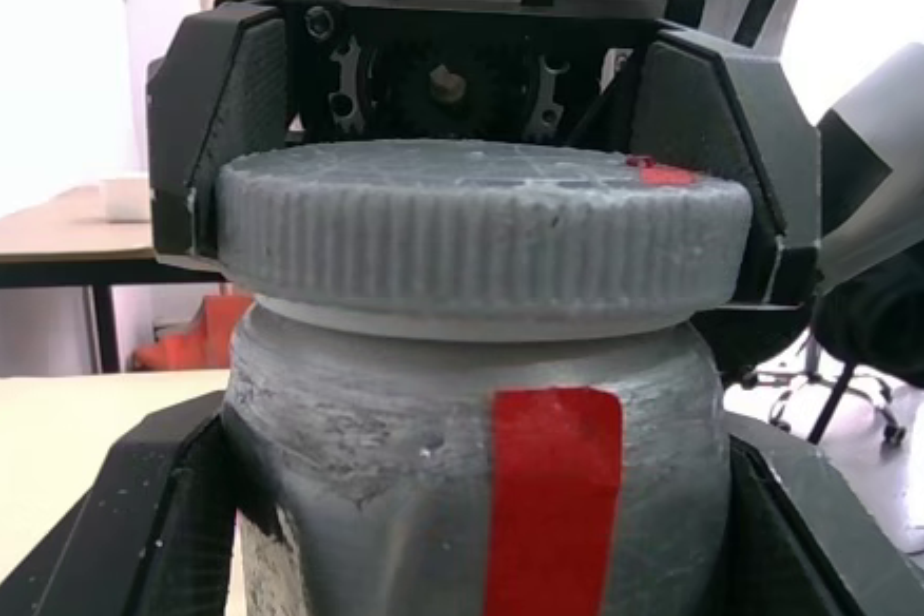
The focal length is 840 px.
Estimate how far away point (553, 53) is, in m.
0.14
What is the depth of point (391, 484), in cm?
6.8
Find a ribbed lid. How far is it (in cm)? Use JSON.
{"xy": [420, 228], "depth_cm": 6.4}
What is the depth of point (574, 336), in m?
0.07
